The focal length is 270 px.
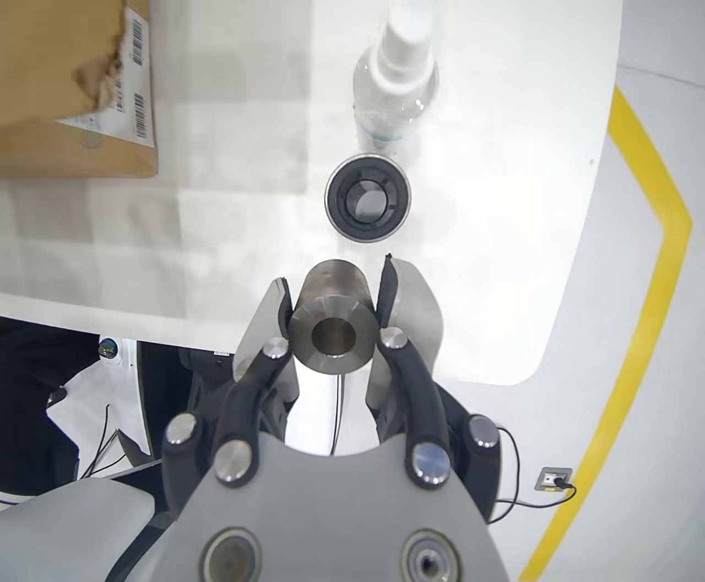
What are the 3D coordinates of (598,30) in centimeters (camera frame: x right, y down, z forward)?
(19.7, -19.0, 17.0)

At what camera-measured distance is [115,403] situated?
2.031 feet

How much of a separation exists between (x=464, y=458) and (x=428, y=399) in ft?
0.06

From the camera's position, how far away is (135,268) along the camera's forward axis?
26.1 centimetres

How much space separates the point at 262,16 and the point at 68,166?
18.1cm

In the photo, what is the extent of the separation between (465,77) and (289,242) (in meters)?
0.19

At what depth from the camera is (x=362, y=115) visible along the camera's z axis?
135 millimetres

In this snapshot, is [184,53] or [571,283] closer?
[184,53]

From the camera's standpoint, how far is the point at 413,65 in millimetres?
91

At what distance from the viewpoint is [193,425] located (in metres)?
0.07

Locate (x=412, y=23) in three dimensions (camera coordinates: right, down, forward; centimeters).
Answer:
(2.2, -7.9, 7.6)

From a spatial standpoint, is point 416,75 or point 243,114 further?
point 243,114

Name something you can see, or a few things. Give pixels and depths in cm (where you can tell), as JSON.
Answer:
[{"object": "hollow grey metal cylinder", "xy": [330, 324], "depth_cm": 10.1}, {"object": "clear spray bottle", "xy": [394, 89]}]

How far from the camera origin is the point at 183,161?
0.23m

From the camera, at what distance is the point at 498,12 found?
0.18m

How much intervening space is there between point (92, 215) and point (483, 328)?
398 millimetres

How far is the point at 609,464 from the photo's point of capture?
2.923 ft

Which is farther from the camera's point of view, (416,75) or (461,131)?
(461,131)
